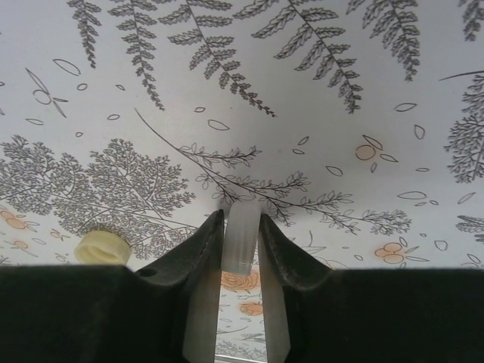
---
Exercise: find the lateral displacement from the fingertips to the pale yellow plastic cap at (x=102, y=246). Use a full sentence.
The arm's lateral step to align the jaws with the pale yellow plastic cap at (x=102, y=246) is 0.080 m to the left.
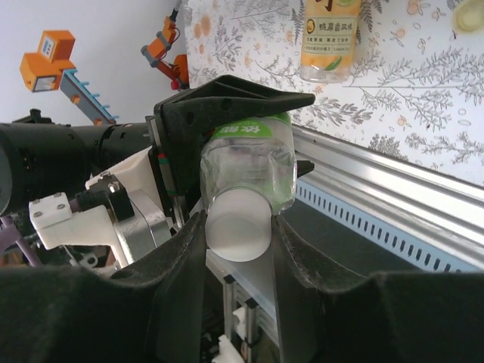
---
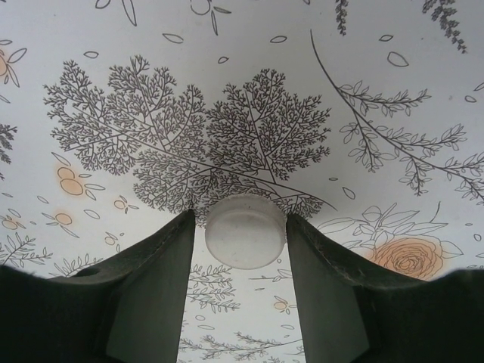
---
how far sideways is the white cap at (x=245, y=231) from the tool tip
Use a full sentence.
The sideways correction needed to align the end effector with the white cap at (x=245, y=231) is 0.003 m to the right.
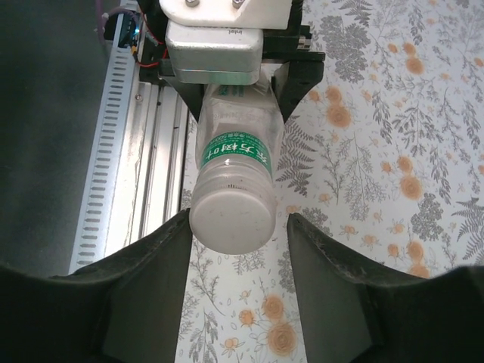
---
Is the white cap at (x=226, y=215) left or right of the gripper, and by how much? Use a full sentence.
The TCP must translate sideways to align with the white cap at (x=226, y=215), by 0.006 m to the left.
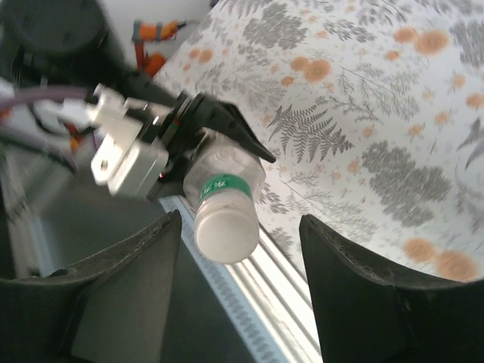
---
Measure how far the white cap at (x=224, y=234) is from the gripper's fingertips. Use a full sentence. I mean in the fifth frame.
The distance from the fingertips to the white cap at (x=224, y=234) is 0.028 m.
